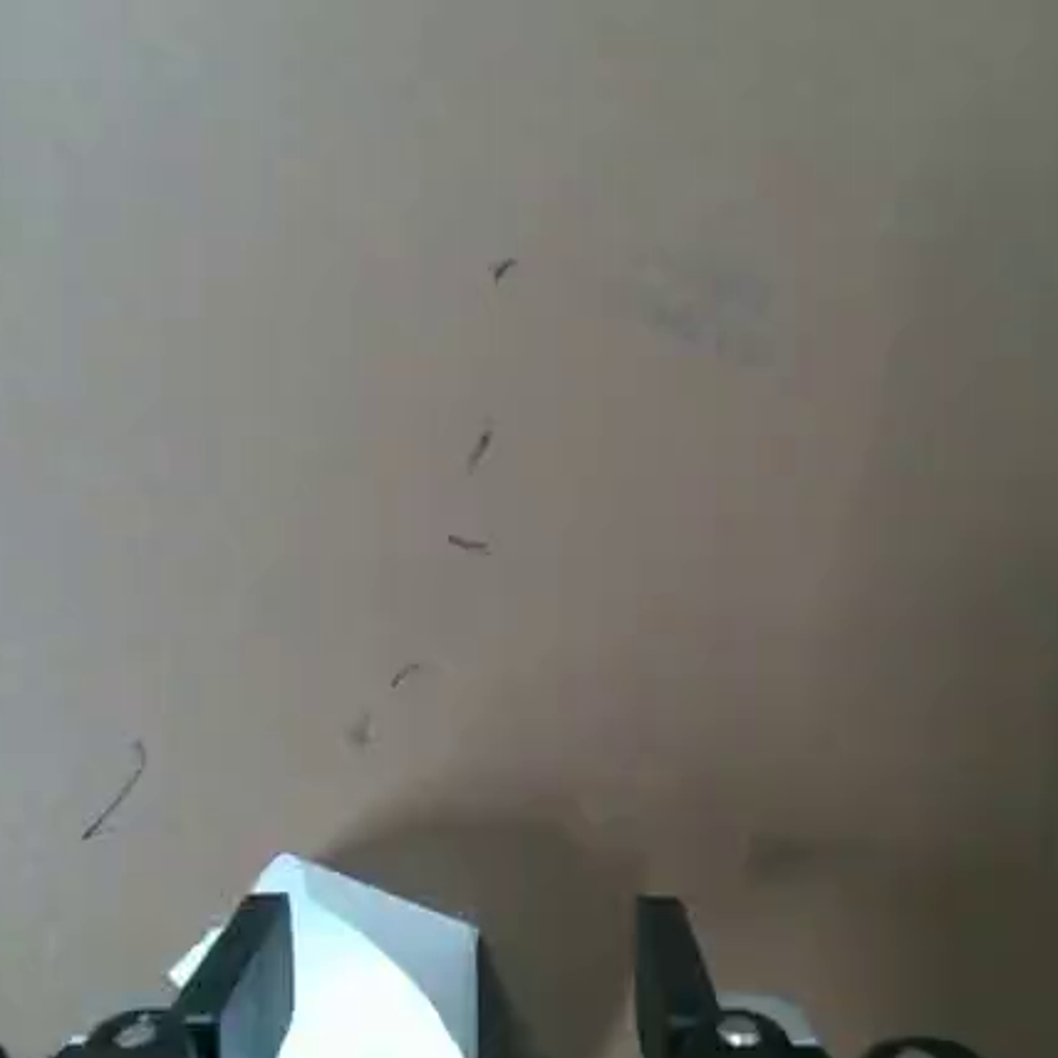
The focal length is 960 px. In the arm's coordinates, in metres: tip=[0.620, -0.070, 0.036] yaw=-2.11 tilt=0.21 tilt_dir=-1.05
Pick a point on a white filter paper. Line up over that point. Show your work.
White filter paper: at (377, 1017)
Where the gripper would land: (461, 890)
Error right in the image ≈ -0.015 m
Error up in the image ≈ -0.014 m
Image right, in the arm's axes = (cos(yaw), sin(yaw)) = (cos(-2.11), sin(-2.11)) = (-0.513, -0.858)
Image up, in the arm's axes = (-sin(yaw), cos(yaw)) = (0.858, -0.513)
Move = error right · image right + error up · image up = -0.015 · (-0.513, -0.858) + (-0.014) · (0.858, -0.513) = (-0.004, 0.020) m
New position = tip + move = (0.620, -0.070) + (-0.004, 0.020) = (0.616, -0.050) m
Distance to move = √((-0.004)² + 0.020²) = 0.02040 m
Already lined up (within 0.02 m)? 0.02040 ≥ 0.02, so no
